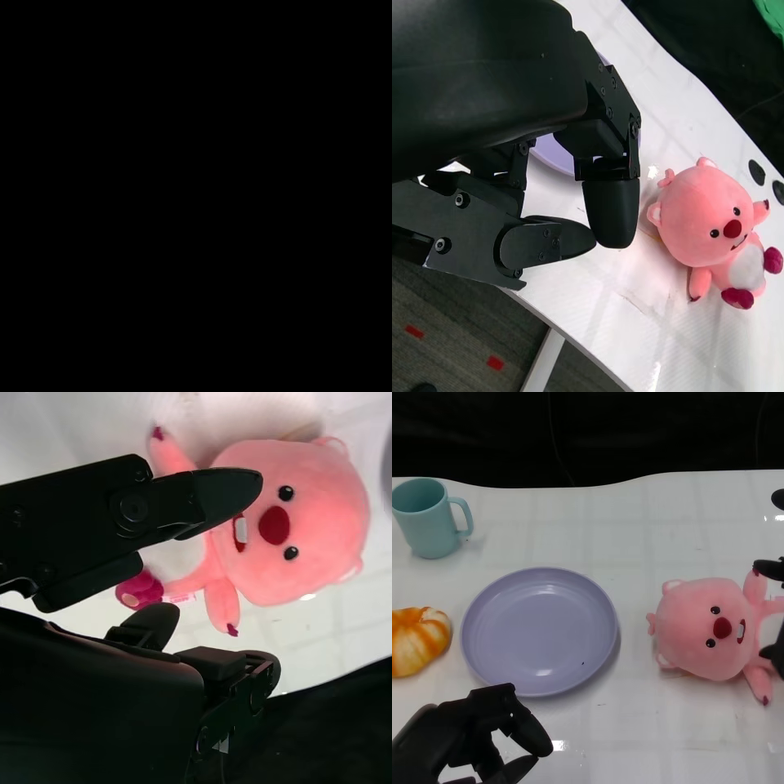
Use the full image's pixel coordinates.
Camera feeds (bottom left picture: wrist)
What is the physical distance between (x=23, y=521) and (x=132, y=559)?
26mm

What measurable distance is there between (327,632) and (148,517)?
0.410m

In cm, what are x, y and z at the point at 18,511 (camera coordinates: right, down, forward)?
(-3.4, -1.5, 7.1)

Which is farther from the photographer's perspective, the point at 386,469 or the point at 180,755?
the point at 386,469

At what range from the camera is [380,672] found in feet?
2.398

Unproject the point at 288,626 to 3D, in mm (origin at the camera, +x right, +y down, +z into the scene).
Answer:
(113, 47, 437)

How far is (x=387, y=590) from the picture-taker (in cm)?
39.7

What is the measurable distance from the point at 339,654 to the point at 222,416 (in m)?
0.352

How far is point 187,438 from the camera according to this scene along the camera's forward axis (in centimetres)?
27.4

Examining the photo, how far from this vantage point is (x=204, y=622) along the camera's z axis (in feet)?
1.386

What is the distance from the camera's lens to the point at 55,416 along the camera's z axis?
0.846ft

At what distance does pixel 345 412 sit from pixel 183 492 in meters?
0.231

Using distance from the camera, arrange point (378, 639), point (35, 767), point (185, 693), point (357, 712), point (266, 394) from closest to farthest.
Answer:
point (35, 767), point (185, 693), point (266, 394), point (378, 639), point (357, 712)

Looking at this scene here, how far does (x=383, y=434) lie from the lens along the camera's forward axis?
0.275 m

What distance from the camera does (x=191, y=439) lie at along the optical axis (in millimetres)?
275

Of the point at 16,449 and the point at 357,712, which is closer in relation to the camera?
the point at 16,449

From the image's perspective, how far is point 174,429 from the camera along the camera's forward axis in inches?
10.62
